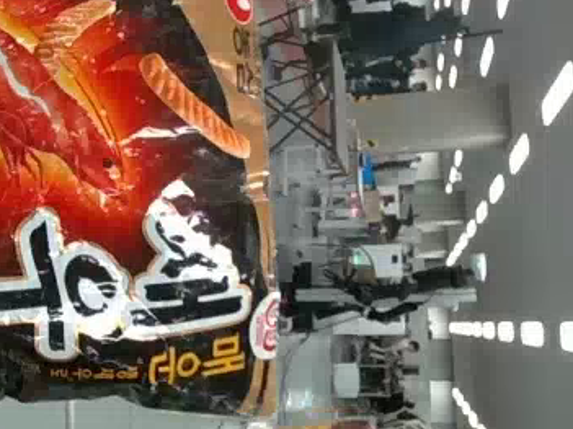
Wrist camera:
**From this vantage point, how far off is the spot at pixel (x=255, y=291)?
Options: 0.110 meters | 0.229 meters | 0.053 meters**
0.229 meters

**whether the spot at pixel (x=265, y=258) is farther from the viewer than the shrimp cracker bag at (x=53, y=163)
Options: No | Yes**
Yes

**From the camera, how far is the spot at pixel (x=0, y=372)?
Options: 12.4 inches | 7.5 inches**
7.5 inches

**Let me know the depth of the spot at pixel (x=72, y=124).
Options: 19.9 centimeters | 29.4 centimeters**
19.9 centimeters

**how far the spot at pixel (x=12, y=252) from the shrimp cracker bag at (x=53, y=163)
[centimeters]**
3.0 centimeters

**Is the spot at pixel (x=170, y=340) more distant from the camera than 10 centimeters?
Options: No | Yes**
Yes

